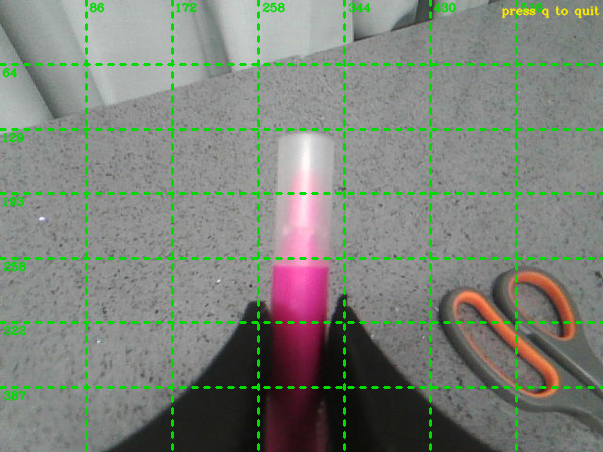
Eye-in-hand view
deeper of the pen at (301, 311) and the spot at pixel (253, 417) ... The pen at (301, 311).
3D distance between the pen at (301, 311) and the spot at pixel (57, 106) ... 35.7 cm.
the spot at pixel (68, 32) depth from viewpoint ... 33.8 cm.
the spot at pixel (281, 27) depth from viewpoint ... 40.9 cm.
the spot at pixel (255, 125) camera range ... 37.4 cm.
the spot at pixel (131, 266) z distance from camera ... 28.6 cm.
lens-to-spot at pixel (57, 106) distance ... 38.2 cm.
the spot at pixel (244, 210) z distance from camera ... 31.7 cm.
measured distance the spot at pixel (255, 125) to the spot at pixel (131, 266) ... 15.1 cm.
